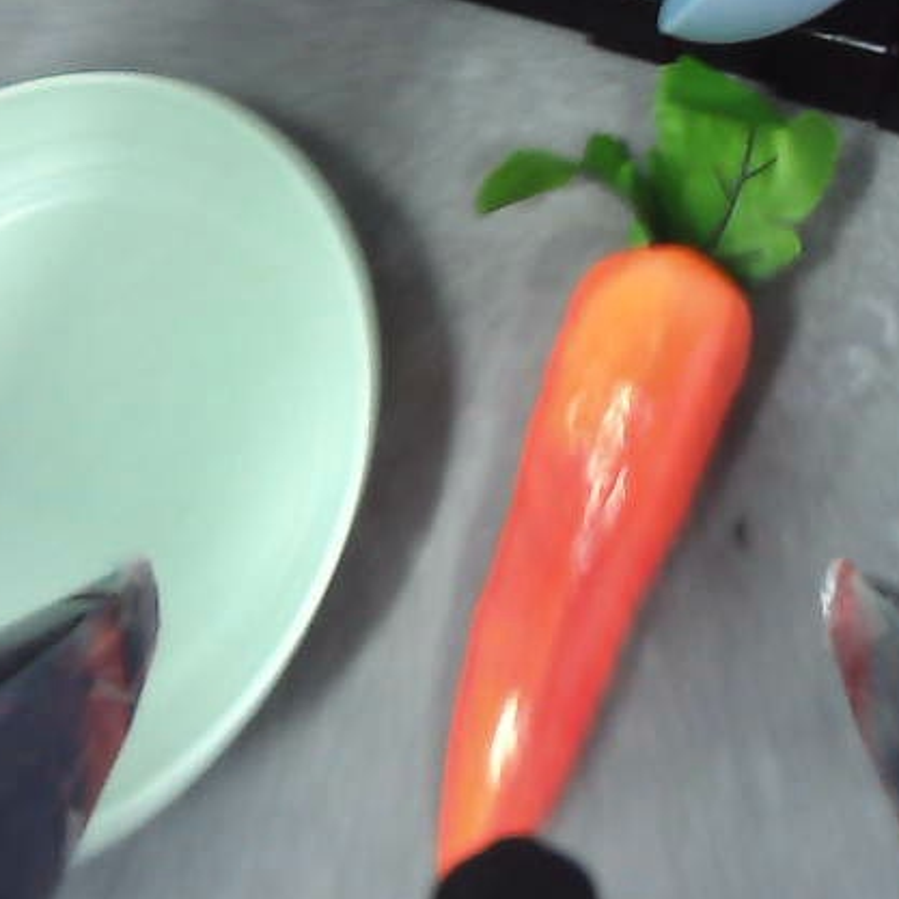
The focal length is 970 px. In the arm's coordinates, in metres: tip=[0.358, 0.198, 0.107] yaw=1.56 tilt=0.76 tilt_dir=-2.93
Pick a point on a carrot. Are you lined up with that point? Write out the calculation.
Carrot: pixel (602, 533)
Spot straight below the gripper: (568, 647)
Offset right in the image ≈ 0.008 m
Offset up in the image ≈ 0.022 m
Image right, in the arm's axes = (cos(yaw), sin(yaw)) = (cos(1.56), sin(1.56)) = (0.011, 1.000)
Image up, in the arm's axes = (-sin(yaw), cos(yaw)) = (-1.000, 0.011)
Move = offset right · image right + offset up · image up = 0.008 · (0.011, 1.000) + 0.022 · (-1.000, 0.011) = (-0.022, 0.008) m
Target = tip + move = (0.358, 0.198) + (-0.022, 0.008) = (0.336, 0.206) m
Distance to move = √((-0.022)² + 0.008²) = 0.023 m
Lined up (within 0.02 m)? 0.023 ≥ 0.02, so no
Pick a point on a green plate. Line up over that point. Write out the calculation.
Green plate: pixel (52, 425)
Spot straight below the gripper: (568, 647)
Offset right in the image ≈ -0.143 m
Offset up in the image ≈ 0.064 m
Image right, in the arm's axes = (cos(yaw), sin(yaw)) = (cos(1.56), sin(1.56)) = (0.011, 1.000)
Image up, in the arm's axes = (-sin(yaw), cos(yaw)) = (-1.000, 0.011)
Move = offset right · image right + offset up · image up = -0.143 · (0.011, 1.000) + 0.064 · (-1.000, 0.011) = (-0.066, -0.142) m
Target = tip + move = (0.358, 0.198) + (-0.066, -0.142) = (0.292, 0.056) m
Distance to move = √((-0.066)² + (-0.142)²) = 0.157 m
Already lined up (within 0.02 m)? 0.157 ≥ 0.02, so no
